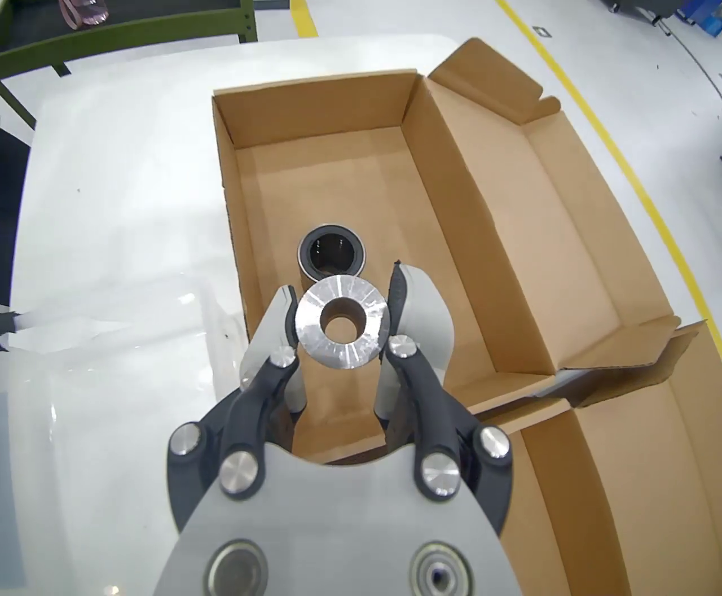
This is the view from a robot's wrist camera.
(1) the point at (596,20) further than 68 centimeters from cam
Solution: yes
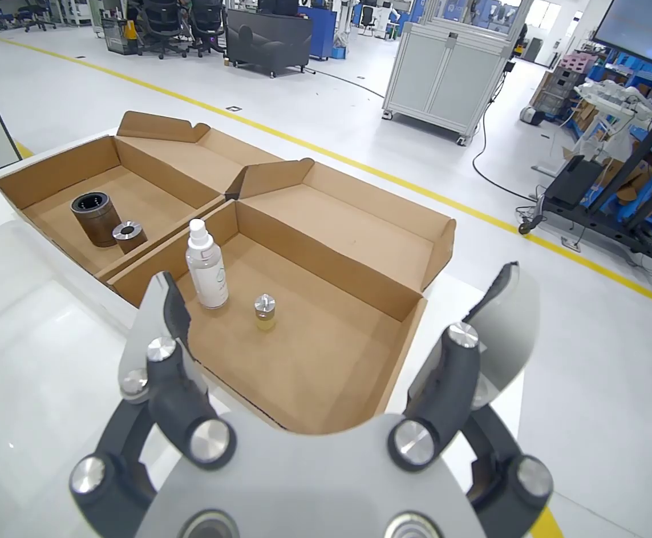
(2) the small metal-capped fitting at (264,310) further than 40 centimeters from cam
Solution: no
